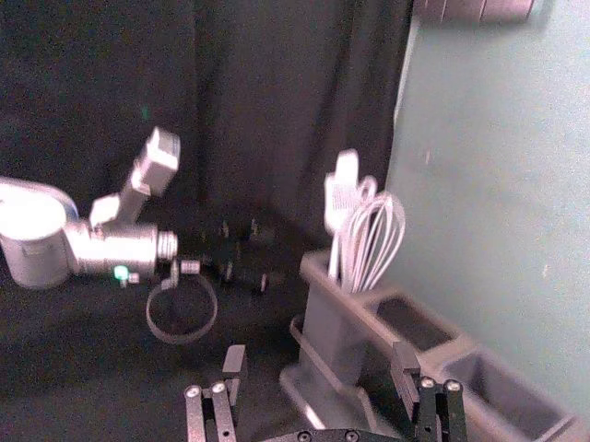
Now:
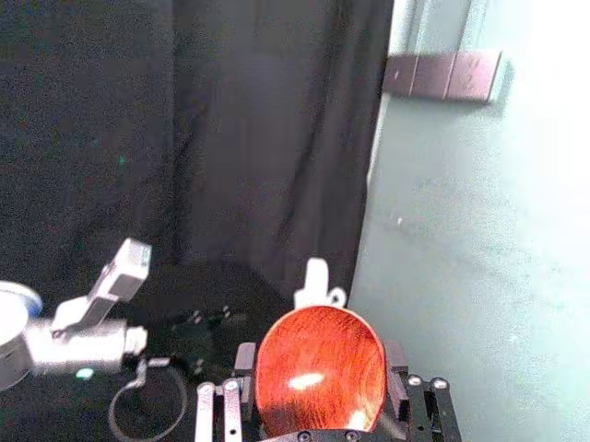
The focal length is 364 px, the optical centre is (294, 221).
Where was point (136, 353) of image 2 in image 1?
[169, 258]
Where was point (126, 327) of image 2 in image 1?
[157, 230]
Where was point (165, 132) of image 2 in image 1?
[187, 66]
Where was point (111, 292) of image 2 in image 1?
[143, 182]
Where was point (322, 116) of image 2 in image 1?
[346, 50]
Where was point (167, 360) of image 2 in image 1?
[198, 264]
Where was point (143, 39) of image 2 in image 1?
out of view
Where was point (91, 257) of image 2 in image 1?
hidden
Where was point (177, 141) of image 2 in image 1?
[199, 76]
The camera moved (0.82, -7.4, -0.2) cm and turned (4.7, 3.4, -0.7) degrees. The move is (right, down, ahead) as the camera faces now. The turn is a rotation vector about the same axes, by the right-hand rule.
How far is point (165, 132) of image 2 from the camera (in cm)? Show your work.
Same point in image 1: (187, 66)
Lens distortion: small
Corrected for the turn = (187, 66) rotated by (-4.7, -3.4, 0.7) degrees = (169, 96)
Parallax in y = 96 - 132 = -36 px
Pixels from centre = 96 - 221 = -125 px
Depth = (focal length × move down - pixels from centre × move ahead) / parallax = (364 × (-7.4) - (-125) × (-0.2)) / (-36) = (-2693.6 - 25) / (-36) = -2718.6 / (-36) = 75.5 cm
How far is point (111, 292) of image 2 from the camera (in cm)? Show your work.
Same point in image 1: (143, 182)
Lens distortion: small
Corrected for the turn = (143, 182) rotated by (-4.7, -3.4, 0.7) degrees = (118, 209)
Parallax in y = 209 - 292 = -83 px
Pixels from centre = 209 - 221 = -12 px
Depth = (focal length × move down - pixels from centre × move ahead) / parallax = (364 × (-7.4) - (-12) × (-0.2)) / (-83) = (-2693.6 - 2.4) / (-83) = -2696 / (-83) = 32.5 cm
